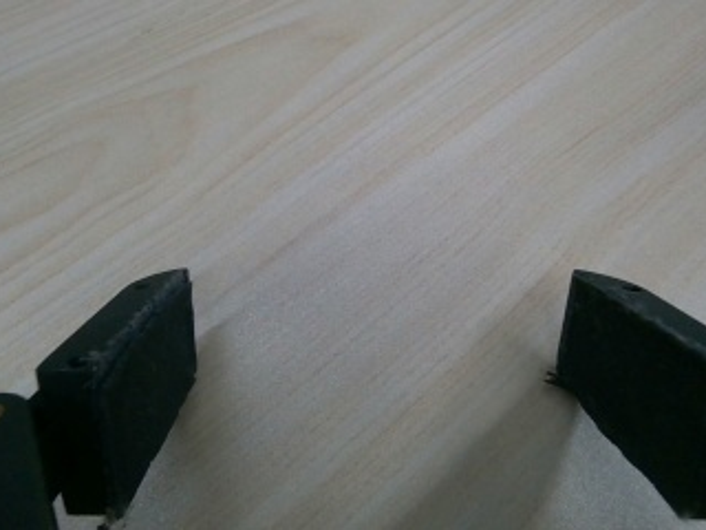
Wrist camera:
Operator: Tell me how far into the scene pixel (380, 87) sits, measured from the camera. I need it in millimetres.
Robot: 146 millimeters
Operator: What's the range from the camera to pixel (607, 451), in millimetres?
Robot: 99 millimeters
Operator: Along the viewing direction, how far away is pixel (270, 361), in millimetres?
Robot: 106 millimeters
